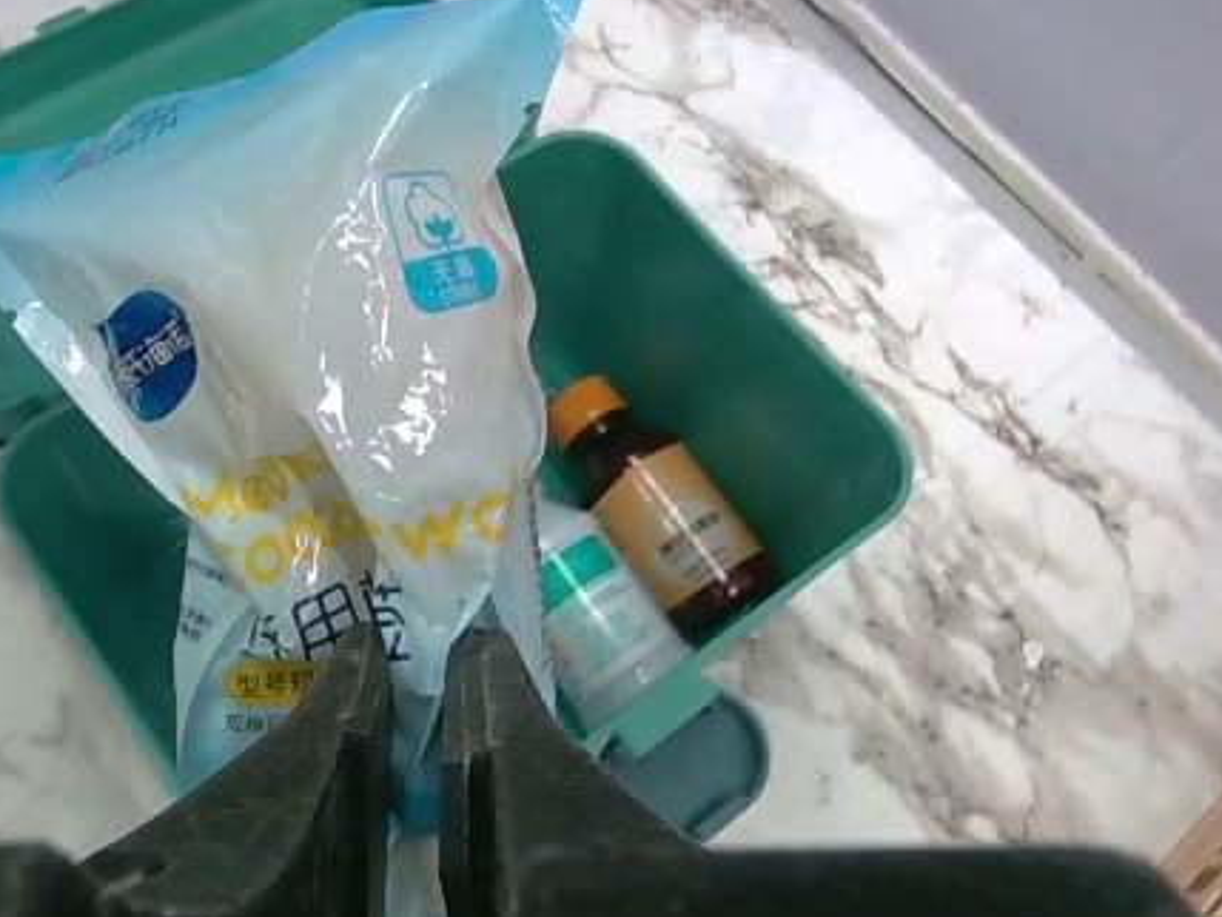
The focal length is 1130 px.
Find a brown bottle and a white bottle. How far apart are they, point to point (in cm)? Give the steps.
Brown bottle: at (696, 556), depth: about 38.0 cm
White bottle: at (608, 630), depth: about 36.7 cm
Offset in the image plane: about 3.9 cm
Depth offset = 38.0 - 36.7 = 1.3 cm
Total distance = sqrt(offset in the image plane^2 + depth offset^2) = sqrt(3.9^2 + 1.3^2) = 4.1 cm
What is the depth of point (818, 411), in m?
0.340
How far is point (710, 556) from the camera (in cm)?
37.9
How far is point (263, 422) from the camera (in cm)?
13.8
